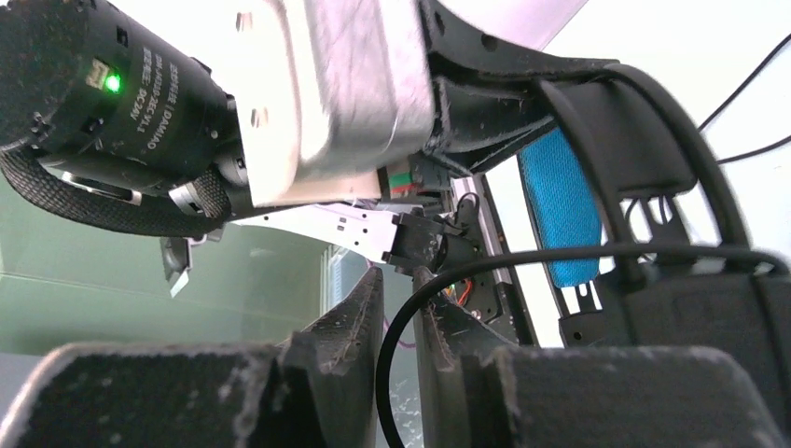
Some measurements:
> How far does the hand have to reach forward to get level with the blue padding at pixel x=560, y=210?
2.6 inches forward.
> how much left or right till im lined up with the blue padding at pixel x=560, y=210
Should be 3.5 inches to the right.
